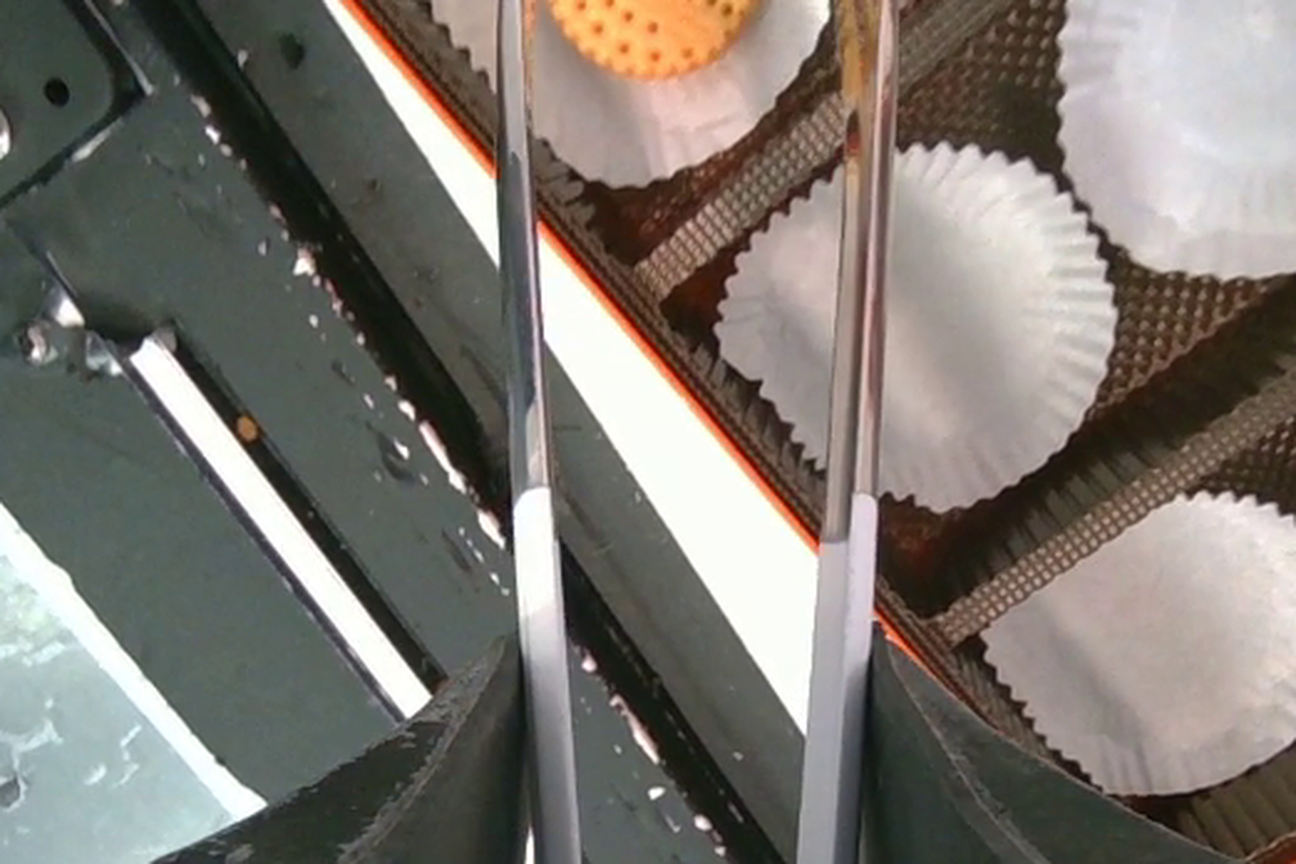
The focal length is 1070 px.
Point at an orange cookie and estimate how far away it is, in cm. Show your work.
Location: (651, 1)
Edges: (552, 9), (756, 9)
Size in the image = 756 − 552 = 204 px
True size ≈ 4.4 cm
Depth = focal length × true size / size in the image = 1070 × 4.4 / 204 = 23.1 cm
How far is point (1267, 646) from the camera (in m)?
0.281
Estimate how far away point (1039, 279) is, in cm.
24.1
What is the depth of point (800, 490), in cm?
23.7
